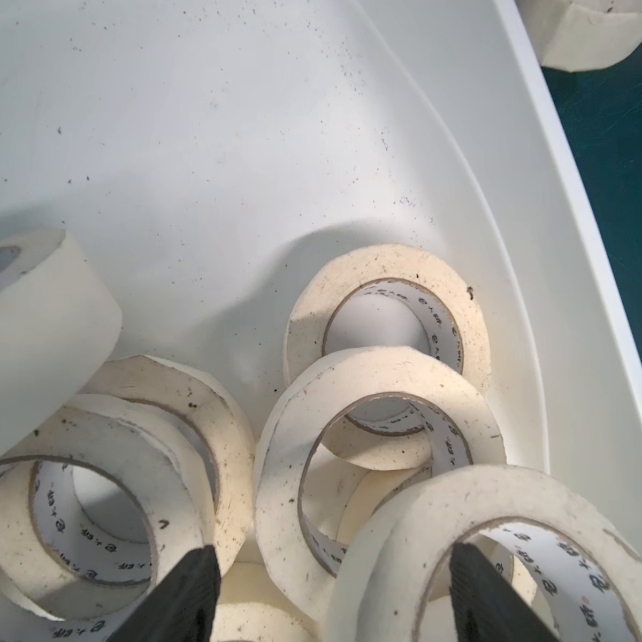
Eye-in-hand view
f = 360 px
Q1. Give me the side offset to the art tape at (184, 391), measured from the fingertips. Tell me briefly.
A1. Estimate: 0.07 m to the left.

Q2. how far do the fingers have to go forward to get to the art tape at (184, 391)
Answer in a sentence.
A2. I'd say 0.08 m.

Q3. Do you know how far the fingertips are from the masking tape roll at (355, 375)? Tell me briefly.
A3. approx 0.07 m

